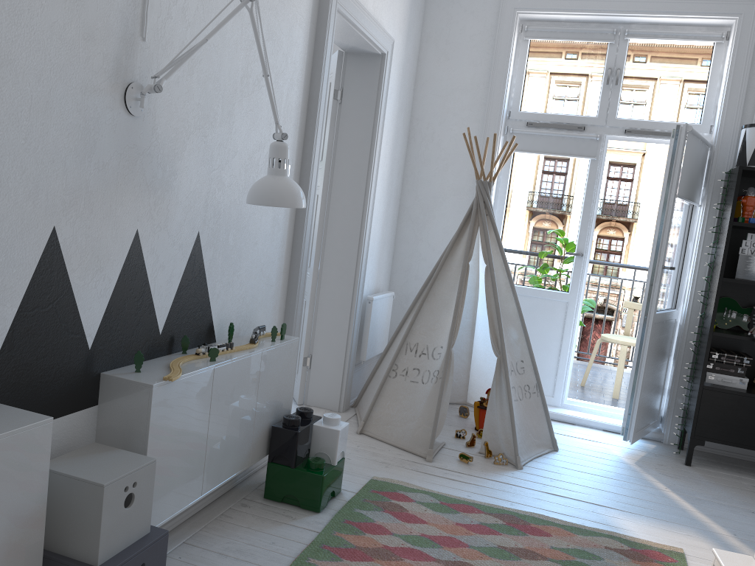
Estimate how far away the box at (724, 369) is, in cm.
375.8
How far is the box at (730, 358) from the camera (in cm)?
374.7
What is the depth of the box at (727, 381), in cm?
375.9
